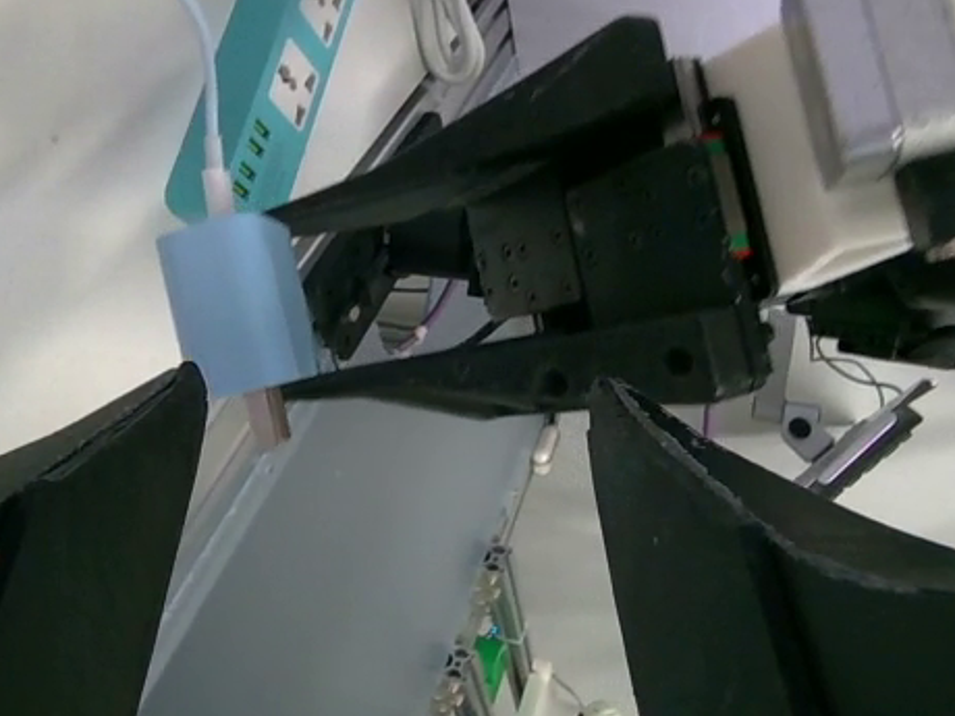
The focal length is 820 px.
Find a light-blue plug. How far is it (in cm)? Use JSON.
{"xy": [229, 266], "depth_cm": 19.1}
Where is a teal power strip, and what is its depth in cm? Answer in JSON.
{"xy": [279, 44], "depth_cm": 37.8}
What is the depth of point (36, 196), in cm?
30.0
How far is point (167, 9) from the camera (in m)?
0.350
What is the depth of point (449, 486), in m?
0.749
